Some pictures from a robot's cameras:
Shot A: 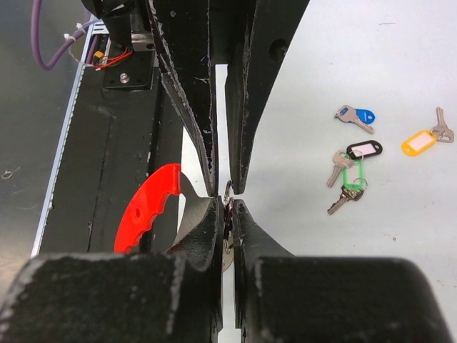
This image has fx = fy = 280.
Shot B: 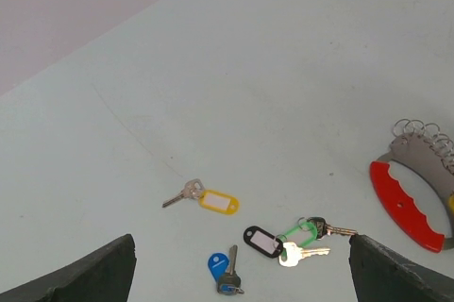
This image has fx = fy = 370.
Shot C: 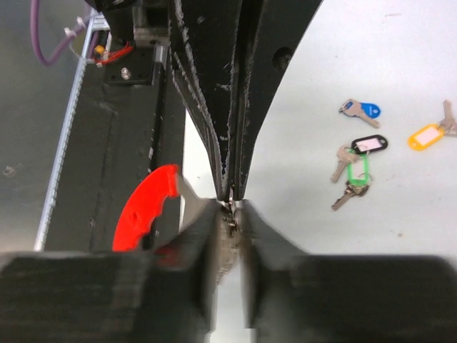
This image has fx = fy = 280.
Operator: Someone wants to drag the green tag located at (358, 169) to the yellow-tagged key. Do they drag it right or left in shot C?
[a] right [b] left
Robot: [a] right
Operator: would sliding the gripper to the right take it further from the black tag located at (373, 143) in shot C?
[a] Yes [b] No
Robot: [b] No
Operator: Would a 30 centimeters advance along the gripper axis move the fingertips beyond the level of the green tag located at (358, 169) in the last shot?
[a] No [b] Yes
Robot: [b] Yes
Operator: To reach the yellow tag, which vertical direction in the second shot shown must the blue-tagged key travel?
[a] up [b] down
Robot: [a] up
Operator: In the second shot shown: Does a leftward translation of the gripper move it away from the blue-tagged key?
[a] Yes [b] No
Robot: [b] No
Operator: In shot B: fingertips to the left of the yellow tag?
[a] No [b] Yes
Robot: [a] No
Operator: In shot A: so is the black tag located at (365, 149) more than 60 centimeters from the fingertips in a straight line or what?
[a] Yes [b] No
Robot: [b] No
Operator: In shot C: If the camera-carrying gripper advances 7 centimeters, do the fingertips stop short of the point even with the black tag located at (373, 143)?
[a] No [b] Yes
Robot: [b] Yes
